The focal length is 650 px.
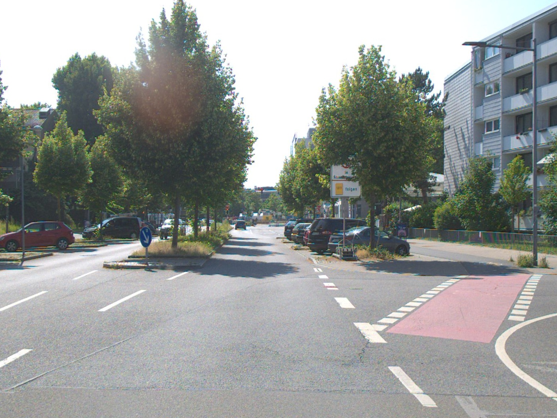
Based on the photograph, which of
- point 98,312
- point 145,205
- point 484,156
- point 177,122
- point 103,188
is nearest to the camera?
point 98,312

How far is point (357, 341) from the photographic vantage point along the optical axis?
8.34m

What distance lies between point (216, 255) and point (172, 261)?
187 inches

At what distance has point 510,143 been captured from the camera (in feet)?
152

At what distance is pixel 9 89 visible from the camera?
84.4 ft

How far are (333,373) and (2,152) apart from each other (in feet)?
70.3

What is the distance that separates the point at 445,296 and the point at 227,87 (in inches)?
626

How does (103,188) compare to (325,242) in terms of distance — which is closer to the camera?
(325,242)

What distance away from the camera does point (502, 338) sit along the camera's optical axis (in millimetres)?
8818

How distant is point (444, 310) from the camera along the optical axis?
11.2 metres

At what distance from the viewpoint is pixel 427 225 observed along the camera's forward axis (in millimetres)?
52466

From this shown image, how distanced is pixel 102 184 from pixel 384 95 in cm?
2673

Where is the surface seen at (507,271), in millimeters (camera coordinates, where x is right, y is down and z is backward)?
(6989, 1835, -19912)

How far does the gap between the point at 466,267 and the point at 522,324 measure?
11953 millimetres

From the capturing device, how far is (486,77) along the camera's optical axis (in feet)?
162

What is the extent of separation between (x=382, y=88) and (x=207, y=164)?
23.8 feet

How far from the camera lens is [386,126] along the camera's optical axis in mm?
24909

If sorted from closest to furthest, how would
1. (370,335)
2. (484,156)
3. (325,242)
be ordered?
(370,335) < (325,242) < (484,156)

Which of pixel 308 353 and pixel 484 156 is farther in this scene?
pixel 484 156

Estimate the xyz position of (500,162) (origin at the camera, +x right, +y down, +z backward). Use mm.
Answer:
(16080, -3230, -47286)

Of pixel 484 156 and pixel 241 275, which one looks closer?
pixel 241 275

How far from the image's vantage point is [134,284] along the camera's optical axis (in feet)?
47.3

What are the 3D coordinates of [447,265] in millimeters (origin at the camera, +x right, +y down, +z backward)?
(5894, 1860, -22638)
